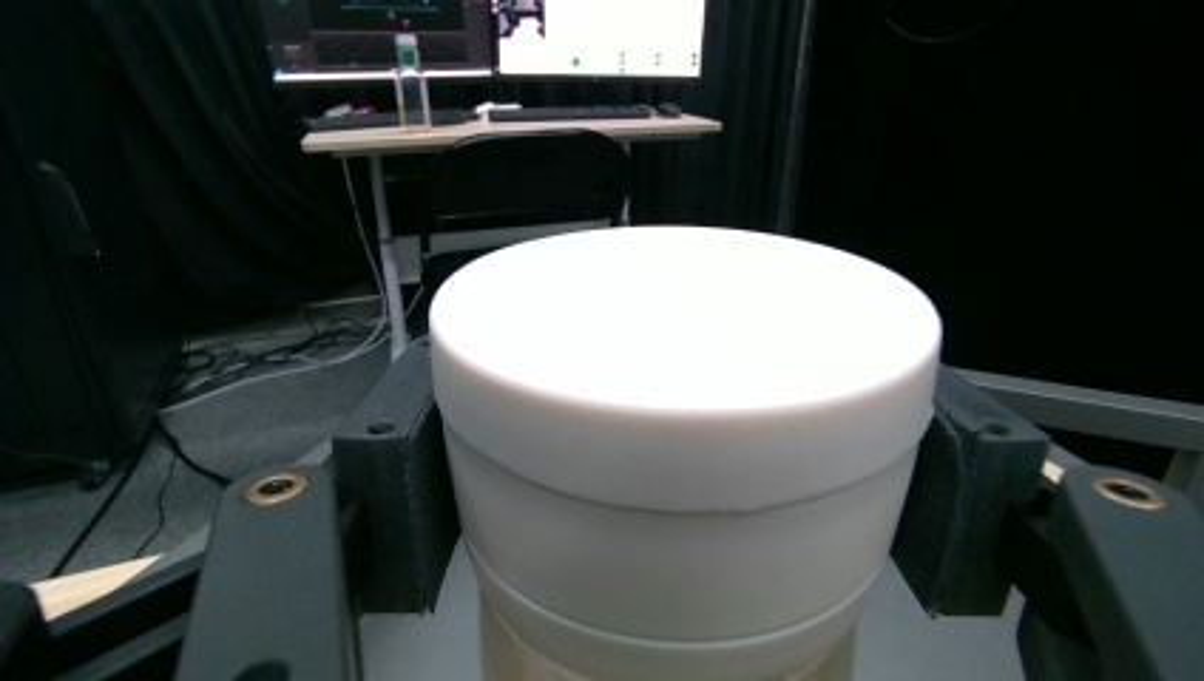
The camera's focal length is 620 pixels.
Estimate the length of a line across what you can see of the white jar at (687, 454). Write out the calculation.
Actual span ~ 5.1 cm
Edges: (450, 454), (915, 454)
Span in pixels = 915 - 450 = 465 px
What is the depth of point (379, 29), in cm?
168.1
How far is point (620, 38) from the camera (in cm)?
185.2
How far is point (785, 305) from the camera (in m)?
0.075
